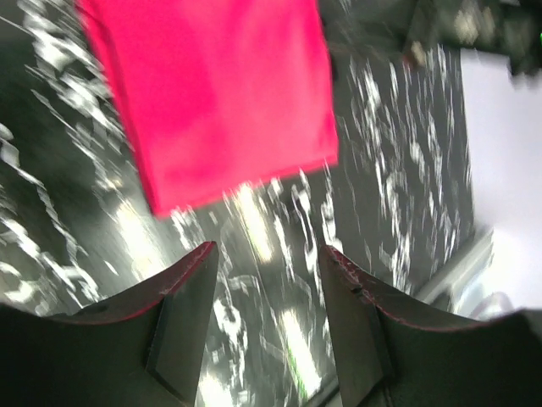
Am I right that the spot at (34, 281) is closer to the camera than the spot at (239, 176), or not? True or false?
True.
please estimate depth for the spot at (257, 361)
Roughly 38.8 centimetres.
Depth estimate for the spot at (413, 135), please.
Roughly 52.3 centimetres.
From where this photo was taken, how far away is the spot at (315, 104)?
Roughly 35.7 centimetres.
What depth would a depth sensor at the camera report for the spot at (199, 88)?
Roughly 28.3 centimetres.
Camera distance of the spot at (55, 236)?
Roughly 25.5 centimetres.
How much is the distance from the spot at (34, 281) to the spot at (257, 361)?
Roughly 24.9 centimetres.
